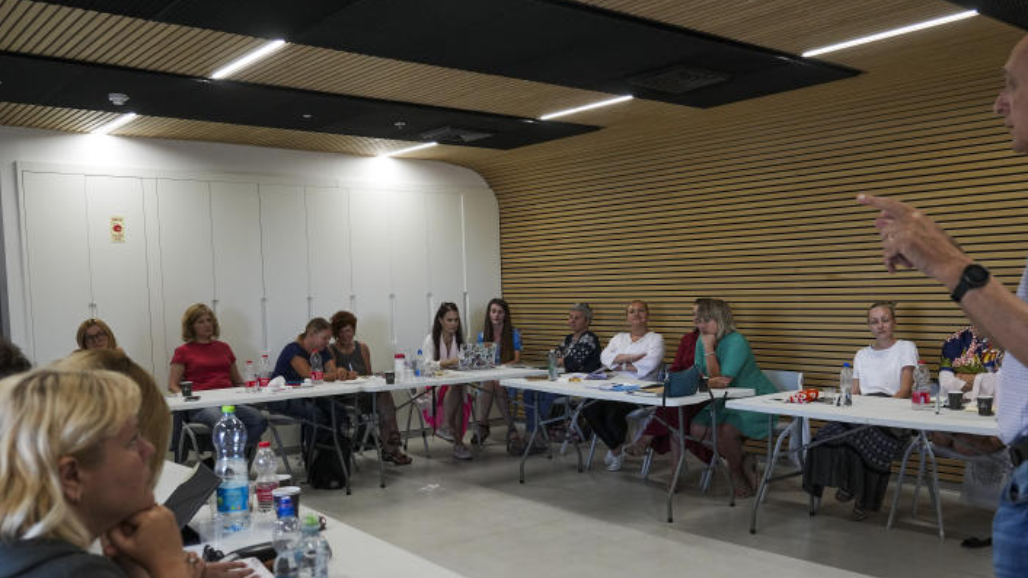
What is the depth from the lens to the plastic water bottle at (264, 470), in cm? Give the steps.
Opposite edges: (265, 436), (265, 514)
Physical size parallel to the image plane ~ 26.6 cm
Apparent size = 514 - 436 = 78 px
Focal length ~ 890 px
Distance = focal length * physical size / apparent size = 890 * 26.6 / 78 = 303.5 cm
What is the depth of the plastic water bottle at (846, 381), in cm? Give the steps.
Opposite edges: (847, 362), (845, 406)
Physical size parallel to the image plane ~ 26.6 cm
Apparent size = sqrt((847 - 845)**2 + (406 - 362)**2) = 44 px
Distance = focal length * physical size / apparent size = 890 * 26.6 / 44 = 538.0 cm
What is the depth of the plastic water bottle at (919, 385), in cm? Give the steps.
Opposite edges: (920, 359), (914, 406)
Physical size parallel to the image plane ~ 27.6 cm
Apparent size = sqrt((920 - 914)**2 + (406 - 359)**2) = 47 px
Distance = focal length * physical size / apparent size = 890 * 27.6 / 47 = 522.6 cm
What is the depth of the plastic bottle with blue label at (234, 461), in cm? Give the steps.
Opposite edges: (228, 405), (234, 531)
Physical size parallel to the image plane ~ 39.7 cm
Apparent size = sqrt((234 - 228)**2 + (531 - 405)**2) = 126 px
Distance = focal length * physical size / apparent size = 890 * 39.7 / 126 = 280.4 cm
